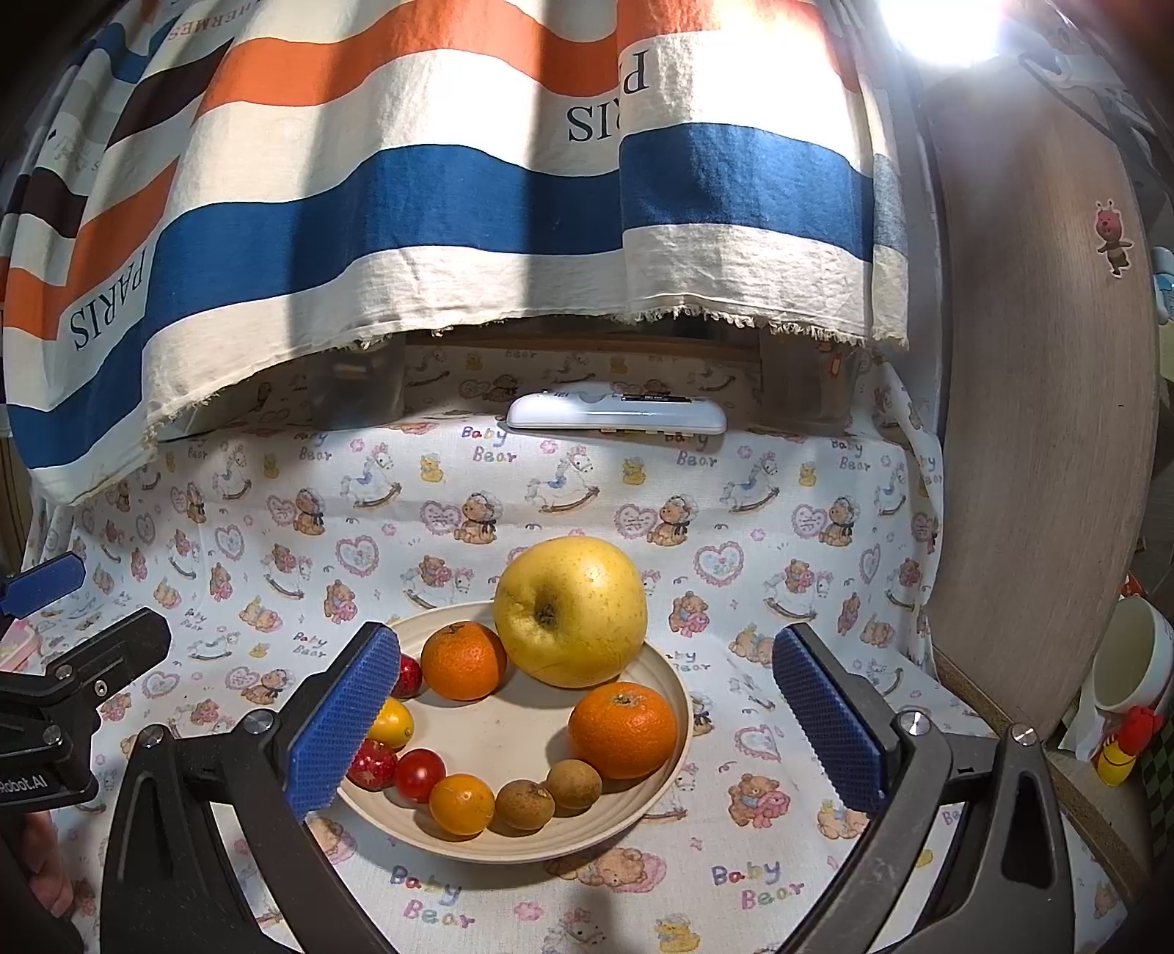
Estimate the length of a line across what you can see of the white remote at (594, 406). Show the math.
Real span ≈ 13.5 cm
Opposite edges: (511, 403), (723, 411)
Span in pixels = √((723 - 511)² + (411 - 403)²) = 212 px
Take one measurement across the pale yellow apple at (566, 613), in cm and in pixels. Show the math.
Real span ≈ 8.1 cm
Opposite edges: (497, 631), (644, 594)
Span in pixels = √((644 - 497)² + (631 - 594)²) = 152 px
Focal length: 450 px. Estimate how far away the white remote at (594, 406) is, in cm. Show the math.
Depth = focal length × real span / span in pixels = 450 × 13.5 / 212 = 28.7 cm
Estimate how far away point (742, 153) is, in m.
0.179
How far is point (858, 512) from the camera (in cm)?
29.8
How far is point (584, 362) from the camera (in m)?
0.400
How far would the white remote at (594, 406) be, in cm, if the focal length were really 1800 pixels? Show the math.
Depth = focal length × real span / span in pixels = 1800 × 13.5 / 212 = 114.6 cm
